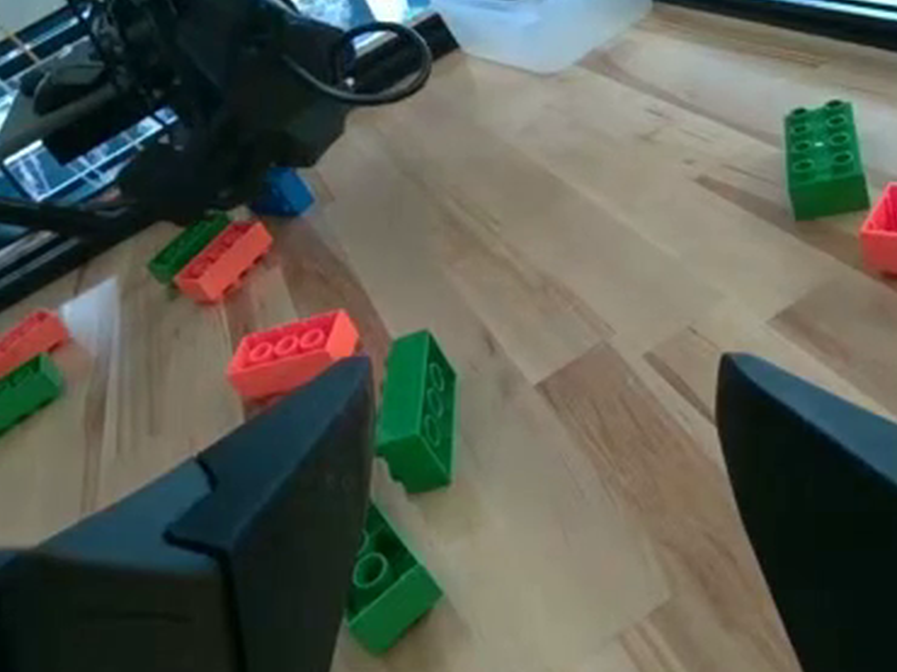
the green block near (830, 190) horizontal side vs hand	right
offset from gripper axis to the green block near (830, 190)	right: 14.4 centimetres and down: 4.1 centimetres
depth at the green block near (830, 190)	34.7 centimetres
